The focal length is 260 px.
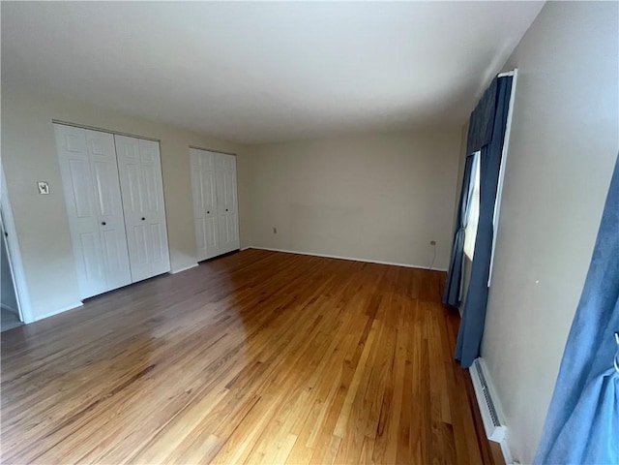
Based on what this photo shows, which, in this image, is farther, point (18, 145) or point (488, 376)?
point (18, 145)

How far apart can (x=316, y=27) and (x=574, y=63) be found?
1221 mm

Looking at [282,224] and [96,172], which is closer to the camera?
[96,172]

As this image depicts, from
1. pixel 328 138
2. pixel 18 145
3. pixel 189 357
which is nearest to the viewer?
pixel 189 357

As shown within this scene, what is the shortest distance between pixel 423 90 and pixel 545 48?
4.29 ft

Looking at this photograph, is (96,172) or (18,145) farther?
(96,172)

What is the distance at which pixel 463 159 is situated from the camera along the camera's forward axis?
3523mm

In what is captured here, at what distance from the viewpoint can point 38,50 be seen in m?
1.76

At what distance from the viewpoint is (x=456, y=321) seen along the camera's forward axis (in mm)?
2740

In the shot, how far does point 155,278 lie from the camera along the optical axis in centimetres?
394

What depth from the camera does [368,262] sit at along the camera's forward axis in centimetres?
485

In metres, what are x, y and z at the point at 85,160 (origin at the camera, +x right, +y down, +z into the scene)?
(-2.66, -0.85, 3.06)

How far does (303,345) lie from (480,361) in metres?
1.38

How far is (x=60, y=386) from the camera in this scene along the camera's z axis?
183 centimetres

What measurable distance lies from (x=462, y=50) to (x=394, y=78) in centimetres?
57

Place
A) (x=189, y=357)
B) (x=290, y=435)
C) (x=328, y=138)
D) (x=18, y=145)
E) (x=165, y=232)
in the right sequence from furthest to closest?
(x=328, y=138), (x=165, y=232), (x=18, y=145), (x=189, y=357), (x=290, y=435)

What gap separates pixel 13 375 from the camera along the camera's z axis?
6.32ft

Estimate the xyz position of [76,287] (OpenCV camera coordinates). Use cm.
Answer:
(-275, 65, 304)

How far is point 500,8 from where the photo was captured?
4.30 ft

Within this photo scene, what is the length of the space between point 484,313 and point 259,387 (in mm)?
1749

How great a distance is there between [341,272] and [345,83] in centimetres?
281

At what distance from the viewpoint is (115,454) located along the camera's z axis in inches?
54.0

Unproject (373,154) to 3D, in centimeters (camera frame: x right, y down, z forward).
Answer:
(113, -137, 454)
